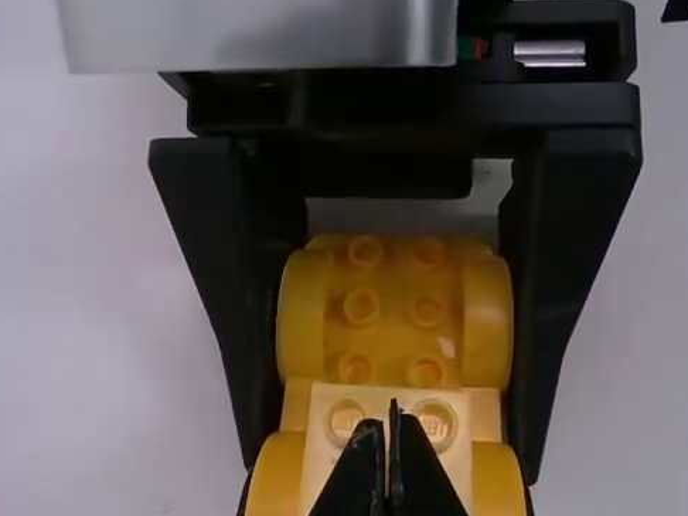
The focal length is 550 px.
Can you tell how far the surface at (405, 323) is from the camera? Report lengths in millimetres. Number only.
129
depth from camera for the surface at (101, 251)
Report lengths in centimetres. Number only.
18.3
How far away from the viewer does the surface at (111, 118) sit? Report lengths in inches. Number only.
8.4
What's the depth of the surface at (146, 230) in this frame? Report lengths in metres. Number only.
0.186
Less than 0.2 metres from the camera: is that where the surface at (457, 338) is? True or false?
true
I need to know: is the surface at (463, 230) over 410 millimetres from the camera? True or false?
false
